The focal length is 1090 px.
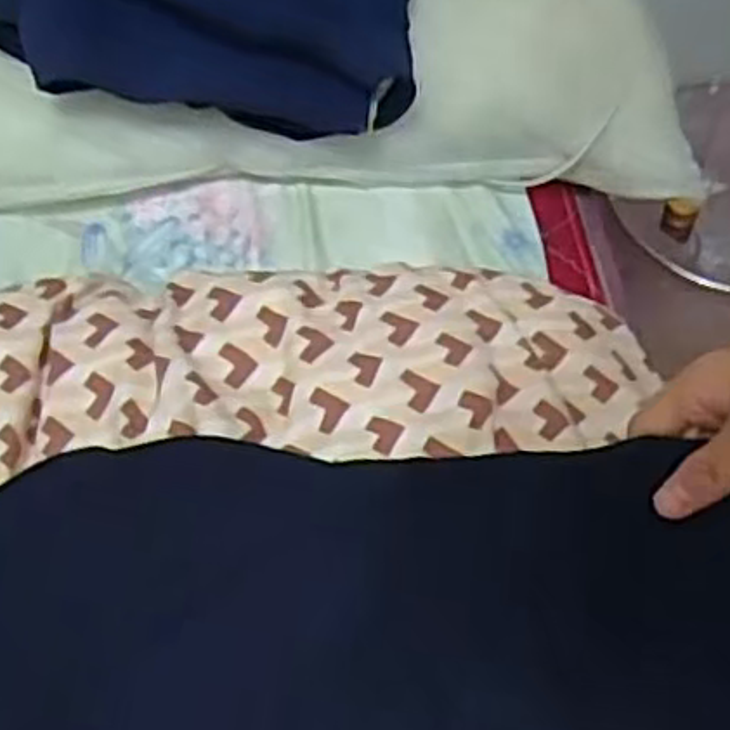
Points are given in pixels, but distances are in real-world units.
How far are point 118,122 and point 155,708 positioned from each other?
383 mm

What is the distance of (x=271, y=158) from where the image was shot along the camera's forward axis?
67.8cm

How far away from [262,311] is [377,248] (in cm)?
14.5

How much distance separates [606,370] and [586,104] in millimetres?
220

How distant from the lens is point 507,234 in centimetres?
70.9

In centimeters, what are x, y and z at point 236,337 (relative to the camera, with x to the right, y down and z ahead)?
(-6.4, -1.4, 55.1)

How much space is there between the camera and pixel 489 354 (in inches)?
21.16

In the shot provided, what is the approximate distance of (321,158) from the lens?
684 mm

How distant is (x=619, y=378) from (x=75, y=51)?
346 mm

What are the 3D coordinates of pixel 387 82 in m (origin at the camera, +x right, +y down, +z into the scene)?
(0.013, -0.160, 0.626)

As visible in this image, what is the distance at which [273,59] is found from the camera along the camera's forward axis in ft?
2.051

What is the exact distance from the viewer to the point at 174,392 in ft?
1.727

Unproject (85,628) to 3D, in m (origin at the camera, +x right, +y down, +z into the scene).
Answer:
(-0.106, 0.100, 0.411)

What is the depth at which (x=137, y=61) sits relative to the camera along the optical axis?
2.020 ft

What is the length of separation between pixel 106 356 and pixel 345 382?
12.5 cm

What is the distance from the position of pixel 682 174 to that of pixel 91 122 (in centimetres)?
38.7

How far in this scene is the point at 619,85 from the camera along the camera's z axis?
70.8 centimetres

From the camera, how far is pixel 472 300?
566 mm
